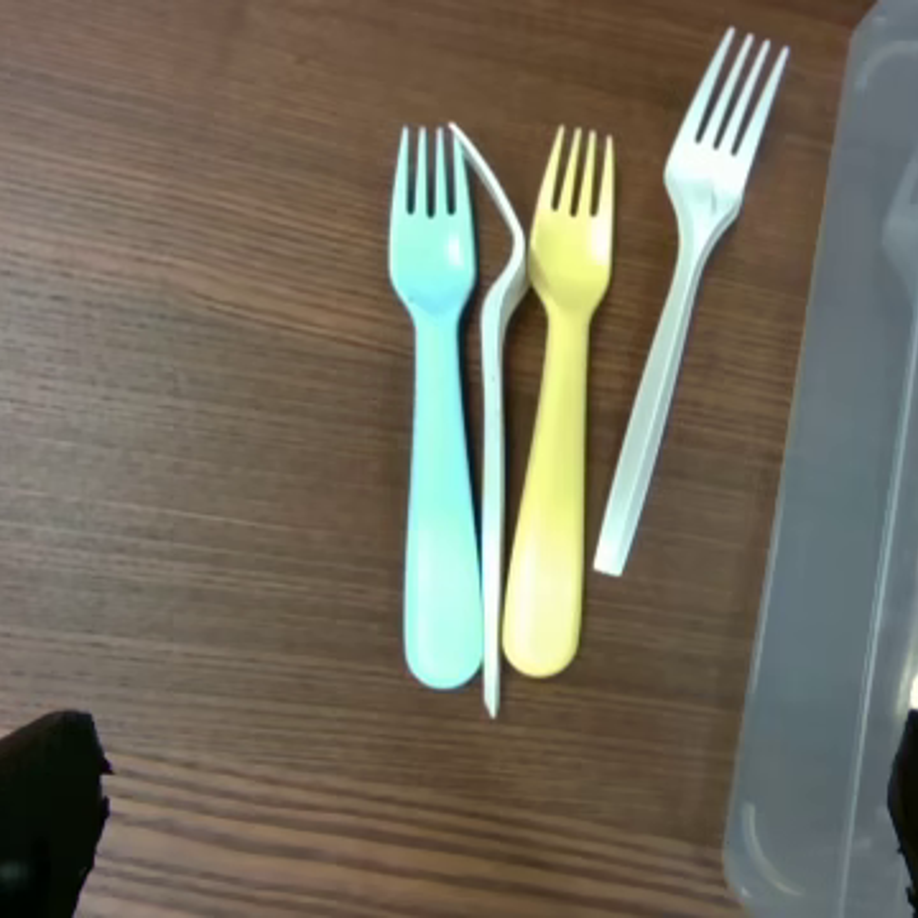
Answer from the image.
In a per-half count of items, which half's total, left or right, does the thin white fork located at (712, 154) add to?
Right.
If I want to set a napkin beside the thin white fork located at (712, 154) on the side away from the blue fork located at (434, 240), which side of the thin white fork located at (712, 154) is that in the image, right or left?
Right.
